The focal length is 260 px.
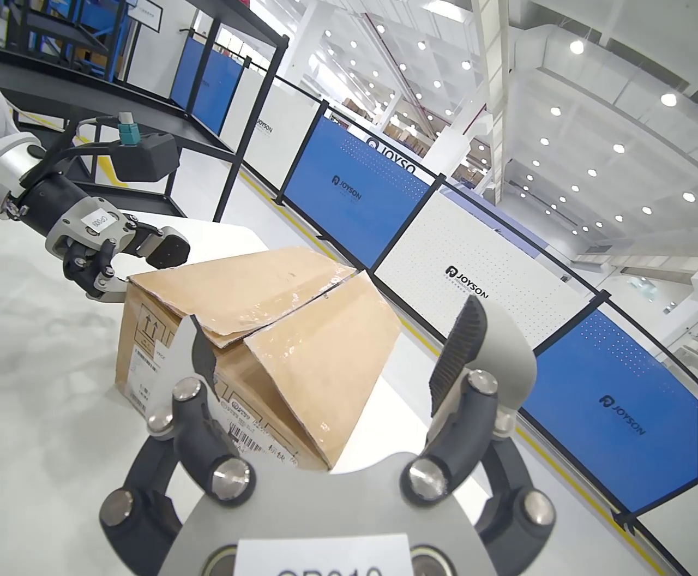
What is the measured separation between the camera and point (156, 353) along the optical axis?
0.251m

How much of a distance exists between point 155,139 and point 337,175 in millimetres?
2716

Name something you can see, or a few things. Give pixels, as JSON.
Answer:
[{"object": "cardboard", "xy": [284, 328]}]

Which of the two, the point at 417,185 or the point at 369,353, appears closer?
the point at 369,353

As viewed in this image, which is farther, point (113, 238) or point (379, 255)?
point (379, 255)

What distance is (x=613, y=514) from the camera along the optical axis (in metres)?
1.753

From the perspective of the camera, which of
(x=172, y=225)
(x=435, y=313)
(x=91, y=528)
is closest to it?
(x=91, y=528)

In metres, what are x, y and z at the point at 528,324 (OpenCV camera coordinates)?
(1.457, 0.340, 2.094)

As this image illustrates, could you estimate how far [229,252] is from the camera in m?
0.642

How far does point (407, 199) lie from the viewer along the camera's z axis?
96.89 inches

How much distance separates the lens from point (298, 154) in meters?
2.940

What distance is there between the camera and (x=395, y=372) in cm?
172.5

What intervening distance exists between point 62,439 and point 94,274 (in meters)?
0.168

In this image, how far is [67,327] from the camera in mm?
316

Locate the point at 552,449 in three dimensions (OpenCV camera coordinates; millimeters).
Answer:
(1642, 1328, 2020)

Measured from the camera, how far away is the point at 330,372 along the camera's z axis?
10.40 inches

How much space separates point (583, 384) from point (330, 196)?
2769mm

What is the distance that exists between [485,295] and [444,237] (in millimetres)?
606
